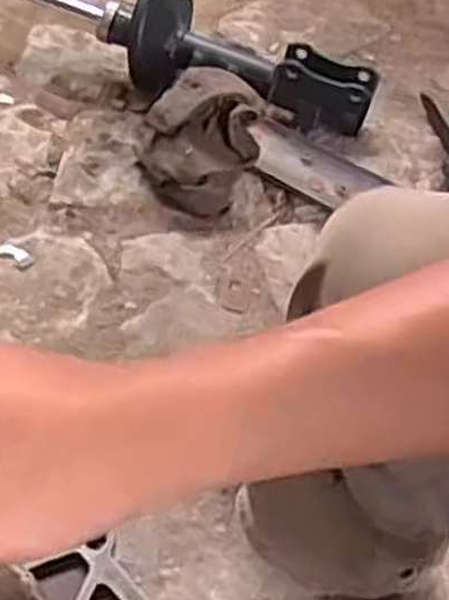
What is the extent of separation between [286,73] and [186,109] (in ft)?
0.522

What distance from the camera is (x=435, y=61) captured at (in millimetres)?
1263

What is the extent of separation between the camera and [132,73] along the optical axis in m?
1.132

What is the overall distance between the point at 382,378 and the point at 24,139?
87.3cm

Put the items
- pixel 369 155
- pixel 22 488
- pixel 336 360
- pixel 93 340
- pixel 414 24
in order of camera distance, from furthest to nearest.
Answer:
pixel 414 24
pixel 369 155
pixel 93 340
pixel 336 360
pixel 22 488

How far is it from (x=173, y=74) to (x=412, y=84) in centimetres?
34.8

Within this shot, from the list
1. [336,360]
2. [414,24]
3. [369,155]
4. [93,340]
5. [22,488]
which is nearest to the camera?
[22,488]

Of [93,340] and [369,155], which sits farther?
[369,155]

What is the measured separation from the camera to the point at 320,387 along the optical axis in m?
0.287

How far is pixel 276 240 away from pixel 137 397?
29.26 inches

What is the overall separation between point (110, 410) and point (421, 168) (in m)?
0.920

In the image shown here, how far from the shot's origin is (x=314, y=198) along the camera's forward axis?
1.040m

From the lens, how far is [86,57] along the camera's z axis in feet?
3.915

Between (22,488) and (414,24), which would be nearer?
(22,488)

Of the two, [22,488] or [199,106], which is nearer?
[22,488]

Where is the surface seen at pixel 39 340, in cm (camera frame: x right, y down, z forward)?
(-19.3, 4.0, 92.3)

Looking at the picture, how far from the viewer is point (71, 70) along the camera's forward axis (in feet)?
3.865

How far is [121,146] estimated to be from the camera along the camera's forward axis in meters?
1.076

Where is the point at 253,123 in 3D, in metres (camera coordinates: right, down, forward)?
(0.036, -0.210, 1.025)

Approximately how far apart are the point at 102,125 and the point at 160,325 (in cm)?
31.3

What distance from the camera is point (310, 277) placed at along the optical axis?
1.380 feet

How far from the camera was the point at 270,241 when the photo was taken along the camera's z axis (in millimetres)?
1009

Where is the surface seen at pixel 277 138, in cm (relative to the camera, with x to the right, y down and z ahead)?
(6.6, -19.9, 106.0)
